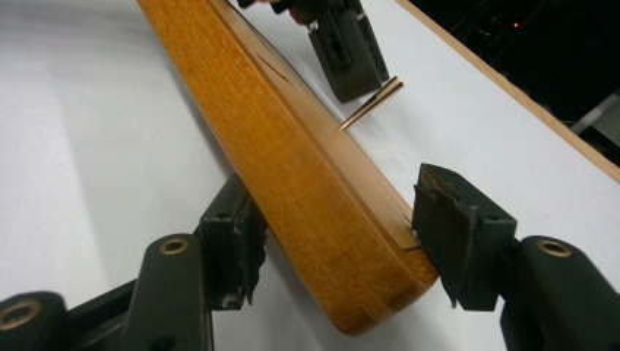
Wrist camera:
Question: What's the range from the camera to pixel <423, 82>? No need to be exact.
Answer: 12 inches

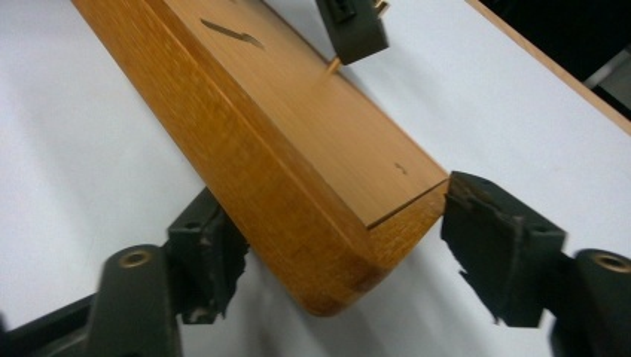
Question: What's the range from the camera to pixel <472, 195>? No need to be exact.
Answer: 3 inches

